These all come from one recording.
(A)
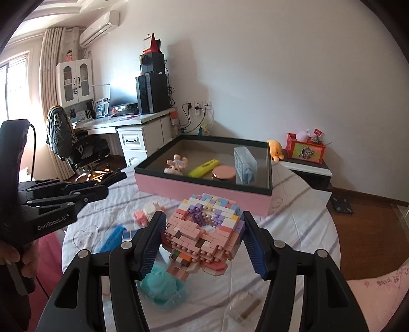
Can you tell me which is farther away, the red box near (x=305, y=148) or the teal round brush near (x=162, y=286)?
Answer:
The red box sits farther back.
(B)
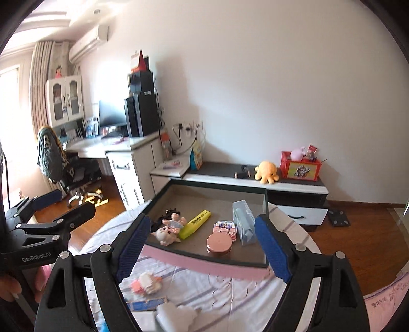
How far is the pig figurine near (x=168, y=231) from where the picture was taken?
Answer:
It's about 31.3 cm away.
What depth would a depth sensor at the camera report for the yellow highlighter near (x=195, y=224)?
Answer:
About 35.2 cm.
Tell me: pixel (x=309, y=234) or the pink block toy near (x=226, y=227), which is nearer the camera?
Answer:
The pink block toy near (x=226, y=227) is the nearer one.
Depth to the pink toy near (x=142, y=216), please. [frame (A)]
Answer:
Close to 25.0 cm.
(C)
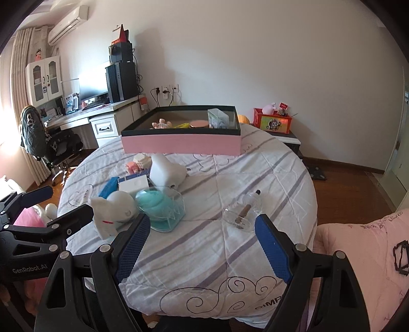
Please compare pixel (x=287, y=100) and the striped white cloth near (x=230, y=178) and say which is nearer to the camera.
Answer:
the striped white cloth near (x=230, y=178)
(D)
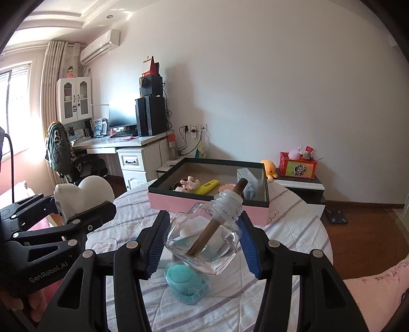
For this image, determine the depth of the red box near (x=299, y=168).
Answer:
Roughly 117.1 cm from the viewpoint.
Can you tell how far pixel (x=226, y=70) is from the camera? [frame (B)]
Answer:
It's about 111.0 cm away.
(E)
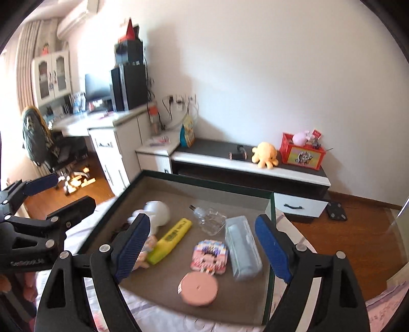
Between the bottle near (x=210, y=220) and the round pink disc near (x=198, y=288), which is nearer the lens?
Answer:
Pretty sure it's the round pink disc.
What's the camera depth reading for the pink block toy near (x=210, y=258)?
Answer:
Estimated at 20.9 cm.
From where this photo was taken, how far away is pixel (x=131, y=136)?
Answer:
About 106.5 cm from the camera.
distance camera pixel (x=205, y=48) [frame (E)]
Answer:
I'd estimate 90.4 cm.
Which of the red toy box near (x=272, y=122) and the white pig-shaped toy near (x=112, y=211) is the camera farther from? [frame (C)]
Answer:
It's the red toy box.
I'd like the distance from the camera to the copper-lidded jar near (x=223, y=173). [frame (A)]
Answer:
Around 29.1 cm.
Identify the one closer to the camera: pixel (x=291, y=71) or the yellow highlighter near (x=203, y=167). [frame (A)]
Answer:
The yellow highlighter near (x=203, y=167) is nearer the lens.
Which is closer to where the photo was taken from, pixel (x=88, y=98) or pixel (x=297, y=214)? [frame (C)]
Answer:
Pixel (x=297, y=214), by the look of it.
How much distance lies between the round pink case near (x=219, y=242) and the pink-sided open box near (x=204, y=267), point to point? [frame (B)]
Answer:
About 5.3 cm, straight-line.
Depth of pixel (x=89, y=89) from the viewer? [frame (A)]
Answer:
168.6 cm from the camera.
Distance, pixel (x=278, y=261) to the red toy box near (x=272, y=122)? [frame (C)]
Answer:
It comes to 138.4 cm.
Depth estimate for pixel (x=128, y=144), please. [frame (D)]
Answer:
It's 120.6 cm away.
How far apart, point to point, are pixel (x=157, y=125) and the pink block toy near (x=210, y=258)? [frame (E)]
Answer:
Just about 126.6 cm.
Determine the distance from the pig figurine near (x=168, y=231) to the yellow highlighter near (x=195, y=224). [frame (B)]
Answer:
Around 6.8 cm, point to point.
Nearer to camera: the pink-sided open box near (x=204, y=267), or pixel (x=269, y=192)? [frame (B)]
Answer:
Should be the pink-sided open box near (x=204, y=267).
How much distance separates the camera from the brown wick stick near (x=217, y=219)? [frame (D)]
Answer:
Roughly 10.6 cm from the viewpoint.
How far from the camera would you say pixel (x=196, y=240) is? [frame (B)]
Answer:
Close to 32.5 cm.
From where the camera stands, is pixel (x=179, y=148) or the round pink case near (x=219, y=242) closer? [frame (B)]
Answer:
The nearer one is the round pink case near (x=219, y=242).
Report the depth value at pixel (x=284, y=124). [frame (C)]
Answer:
Roughly 120.8 cm from the viewpoint.
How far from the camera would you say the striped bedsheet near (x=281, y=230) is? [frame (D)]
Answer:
It's roughly 28.3 cm from the lens.
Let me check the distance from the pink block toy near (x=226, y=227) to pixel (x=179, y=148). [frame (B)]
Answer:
Looks like 129.0 cm.
